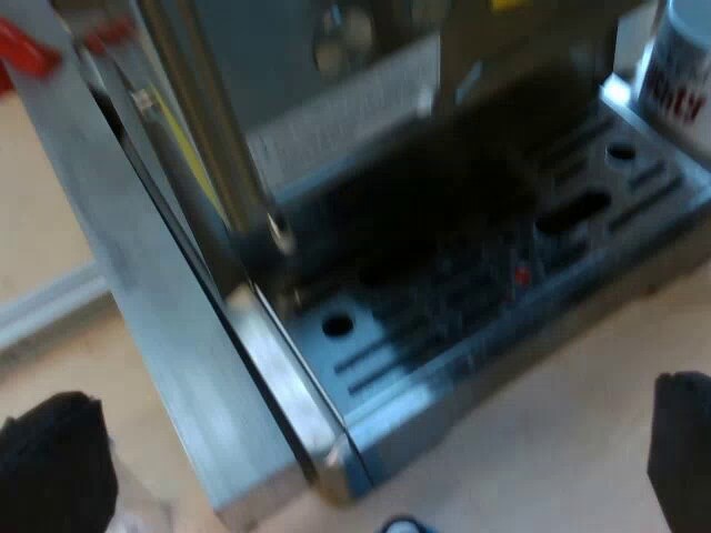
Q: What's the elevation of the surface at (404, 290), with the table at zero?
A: Its height is 2.3 inches.
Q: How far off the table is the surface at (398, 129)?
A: Its height is 9.4 inches.
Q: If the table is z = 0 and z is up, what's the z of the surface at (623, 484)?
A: It's 0.0 inches up.
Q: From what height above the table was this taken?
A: The camera is at 16.0 inches.
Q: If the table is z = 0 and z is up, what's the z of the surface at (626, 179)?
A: It's 2.3 inches up.
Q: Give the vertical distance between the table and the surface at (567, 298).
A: It's 2.1 inches up.
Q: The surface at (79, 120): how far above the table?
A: Its height is 2.0 inches.
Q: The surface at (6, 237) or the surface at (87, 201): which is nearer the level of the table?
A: It's the surface at (6, 237).
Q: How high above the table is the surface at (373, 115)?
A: Its height is 9.9 inches.
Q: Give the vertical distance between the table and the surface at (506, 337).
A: Its height is 2.2 inches.
